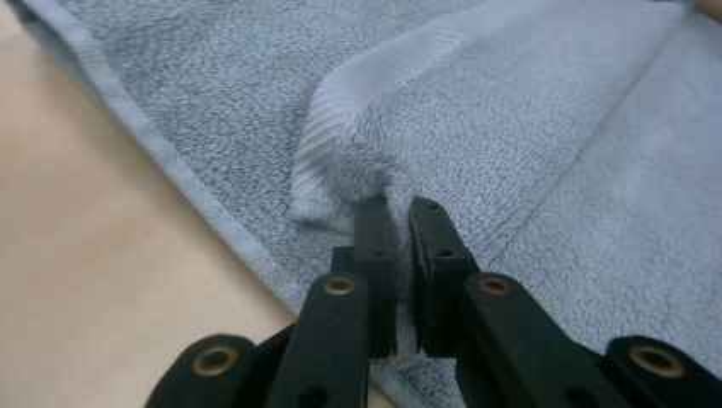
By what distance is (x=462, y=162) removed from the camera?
0.15 meters

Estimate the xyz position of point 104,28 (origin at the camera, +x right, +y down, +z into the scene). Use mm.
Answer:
(-90, -62, 128)

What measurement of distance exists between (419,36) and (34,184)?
170 mm

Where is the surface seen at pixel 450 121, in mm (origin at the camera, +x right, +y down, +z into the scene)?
(40, -37, 166)

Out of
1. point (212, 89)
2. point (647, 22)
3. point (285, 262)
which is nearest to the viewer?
point (285, 262)

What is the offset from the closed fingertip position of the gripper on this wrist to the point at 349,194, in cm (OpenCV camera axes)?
(-1.3, -1.0, 0.2)

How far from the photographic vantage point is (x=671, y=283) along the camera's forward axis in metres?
0.15

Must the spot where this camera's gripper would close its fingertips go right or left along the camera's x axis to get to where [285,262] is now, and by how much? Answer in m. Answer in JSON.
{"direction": "left", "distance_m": 0.030}

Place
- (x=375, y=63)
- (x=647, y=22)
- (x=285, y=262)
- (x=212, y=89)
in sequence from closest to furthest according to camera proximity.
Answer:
1. (x=285, y=262)
2. (x=212, y=89)
3. (x=375, y=63)
4. (x=647, y=22)

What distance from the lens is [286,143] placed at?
13.1 cm

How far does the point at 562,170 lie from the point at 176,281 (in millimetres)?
166

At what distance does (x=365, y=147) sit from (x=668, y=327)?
13.1 centimetres

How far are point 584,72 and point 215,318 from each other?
235 millimetres

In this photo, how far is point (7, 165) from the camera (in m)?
0.12

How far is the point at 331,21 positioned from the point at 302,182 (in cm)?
11.2

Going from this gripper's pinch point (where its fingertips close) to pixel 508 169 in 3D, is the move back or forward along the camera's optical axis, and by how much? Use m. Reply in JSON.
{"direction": "forward", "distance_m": 0.047}

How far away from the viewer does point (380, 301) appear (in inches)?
3.06

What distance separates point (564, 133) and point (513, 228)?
77mm

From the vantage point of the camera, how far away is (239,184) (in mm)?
112

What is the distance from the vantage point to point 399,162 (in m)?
0.12

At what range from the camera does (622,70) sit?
230 millimetres

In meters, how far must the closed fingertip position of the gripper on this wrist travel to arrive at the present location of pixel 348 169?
0.02

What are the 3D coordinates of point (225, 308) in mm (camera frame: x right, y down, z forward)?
(-36, 28, 98)

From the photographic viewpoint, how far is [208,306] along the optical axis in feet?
0.34

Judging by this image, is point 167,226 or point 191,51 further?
point 191,51

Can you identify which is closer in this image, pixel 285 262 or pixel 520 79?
pixel 285 262

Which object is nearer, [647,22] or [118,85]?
[118,85]
